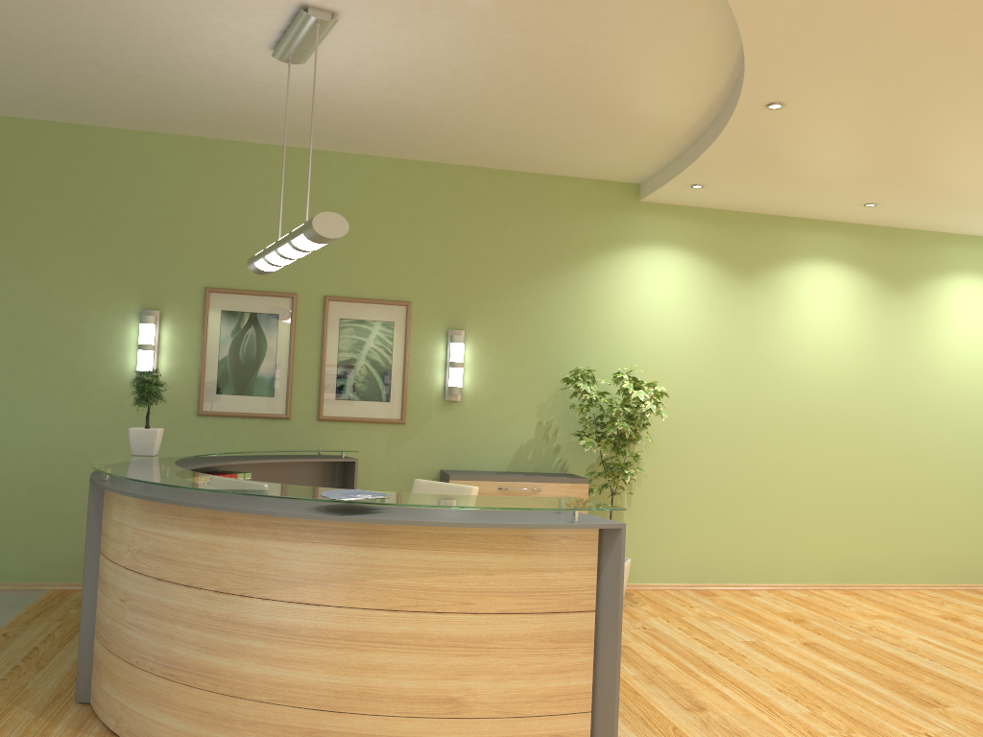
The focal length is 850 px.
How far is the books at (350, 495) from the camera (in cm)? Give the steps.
Opposite edges: (321, 495), (387, 495)
Physical size: about 25.6 cm
Size in pixels = 387 - 321 = 66 px
Distance = focal length * physical size / size in pixels = 850 * 25.6 / 66 = 329.7 cm
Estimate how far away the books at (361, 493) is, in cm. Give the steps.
Opposite edges: (339, 493), (386, 493)
Physical size: about 18.8 cm
Size in pixels = 386 - 339 = 47 px
Distance = focal length * physical size / size in pixels = 850 * 18.8 / 47 = 340.0 cm
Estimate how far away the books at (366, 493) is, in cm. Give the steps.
Opposite edges: (340, 492), (387, 493)
Physical size: about 18.6 cm
Size in pixels = sqrt((387 - 340)^2 + (493 - 492)^2) = 47 px
Distance = focal length * physical size / size in pixels = 850 * 18.6 / 47 = 336.4 cm
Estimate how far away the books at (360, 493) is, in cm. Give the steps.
Opposite edges: (327, 493), (386, 493)
Physical size: about 23.4 cm
Size in pixels = 386 - 327 = 59 px
Distance = focal length * physical size / size in pixels = 850 * 23.4 / 59 = 337.1 cm
